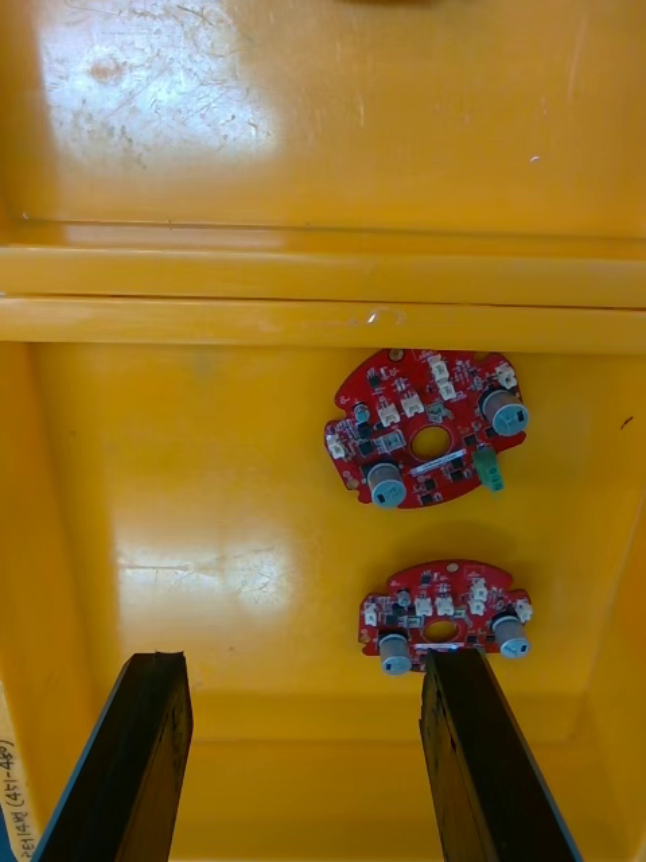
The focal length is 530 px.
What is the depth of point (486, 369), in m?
0.233
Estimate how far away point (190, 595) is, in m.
0.290
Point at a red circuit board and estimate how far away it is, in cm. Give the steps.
Pixel: (470, 597)
Edge pixels: (359, 632), (525, 591)
Size in the image = √((525 - 359)² + (632 - 591)²) = 171 px
Real size ≈ 9.2 cm
Depth = focal length · real size / size in the image = 530 · 9.2 / 171 = 28.5 cm
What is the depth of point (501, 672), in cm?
31.3
